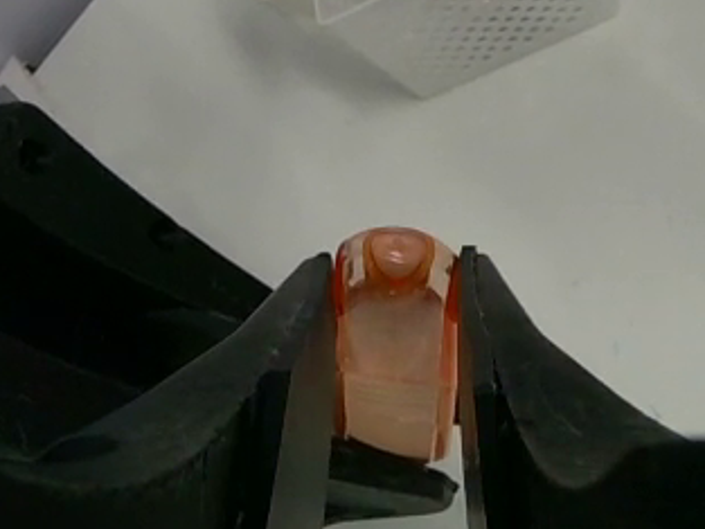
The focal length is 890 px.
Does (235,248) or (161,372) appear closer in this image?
(161,372)

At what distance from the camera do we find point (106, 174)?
19.4 cm

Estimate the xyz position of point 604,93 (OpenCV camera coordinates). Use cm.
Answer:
(12.6, -8.5, 42.9)

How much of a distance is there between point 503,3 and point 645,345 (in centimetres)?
17.1

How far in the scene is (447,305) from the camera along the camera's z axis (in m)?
0.155

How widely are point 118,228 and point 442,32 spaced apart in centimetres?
27.0

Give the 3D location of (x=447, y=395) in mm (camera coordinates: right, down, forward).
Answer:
(18, 24, 169)

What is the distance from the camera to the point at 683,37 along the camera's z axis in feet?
1.350

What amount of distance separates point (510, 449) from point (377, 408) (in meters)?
0.095

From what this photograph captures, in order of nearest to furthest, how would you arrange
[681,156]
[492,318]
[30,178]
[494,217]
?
1. [492,318]
2. [30,178]
3. [681,156]
4. [494,217]

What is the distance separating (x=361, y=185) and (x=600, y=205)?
140 millimetres

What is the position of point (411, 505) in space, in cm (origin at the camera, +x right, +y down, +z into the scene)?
(1.4, 5.5, 21.1)

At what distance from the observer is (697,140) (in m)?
0.400

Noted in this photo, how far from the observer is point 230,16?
585 mm

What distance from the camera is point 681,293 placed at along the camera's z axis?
0.392m

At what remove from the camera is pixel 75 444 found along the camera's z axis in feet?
0.269

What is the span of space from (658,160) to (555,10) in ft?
0.292

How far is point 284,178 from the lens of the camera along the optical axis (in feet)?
1.742

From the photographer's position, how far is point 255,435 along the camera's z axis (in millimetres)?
86

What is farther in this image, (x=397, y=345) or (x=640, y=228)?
(x=640, y=228)

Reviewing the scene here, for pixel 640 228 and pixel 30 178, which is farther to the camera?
pixel 640 228

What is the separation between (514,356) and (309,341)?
26 millimetres

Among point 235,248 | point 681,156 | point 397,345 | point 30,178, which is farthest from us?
point 235,248
